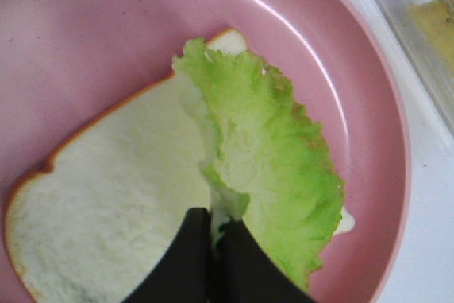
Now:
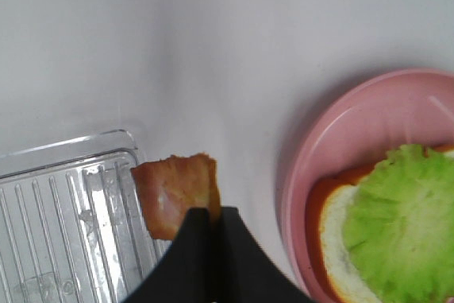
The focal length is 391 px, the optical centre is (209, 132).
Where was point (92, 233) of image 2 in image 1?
out of view
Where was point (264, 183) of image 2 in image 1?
out of view
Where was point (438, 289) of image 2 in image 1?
hidden
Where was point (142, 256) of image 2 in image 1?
out of view
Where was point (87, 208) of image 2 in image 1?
out of view
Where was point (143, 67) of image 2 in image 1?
out of view
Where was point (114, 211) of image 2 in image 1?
out of view
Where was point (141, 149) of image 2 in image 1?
out of view
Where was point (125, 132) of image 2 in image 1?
out of view
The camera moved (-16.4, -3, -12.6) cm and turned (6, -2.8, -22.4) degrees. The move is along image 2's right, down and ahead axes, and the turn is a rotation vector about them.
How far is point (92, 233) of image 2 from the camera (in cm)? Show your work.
Same point in image 1: out of view, so can't triangulate
Estimated depth: about 27.5 cm
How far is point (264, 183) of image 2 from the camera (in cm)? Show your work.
Same point in image 1: out of view, so can't triangulate
Estimated depth: about 29.7 cm
